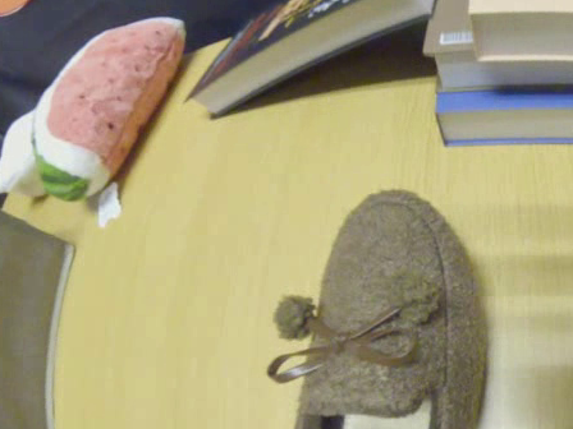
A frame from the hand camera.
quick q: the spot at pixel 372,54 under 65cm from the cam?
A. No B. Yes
B
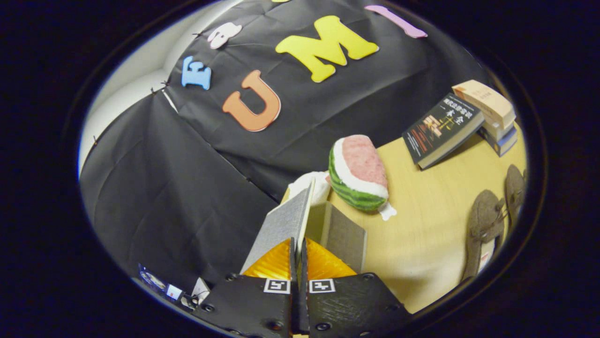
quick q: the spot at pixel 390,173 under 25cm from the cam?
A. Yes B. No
B
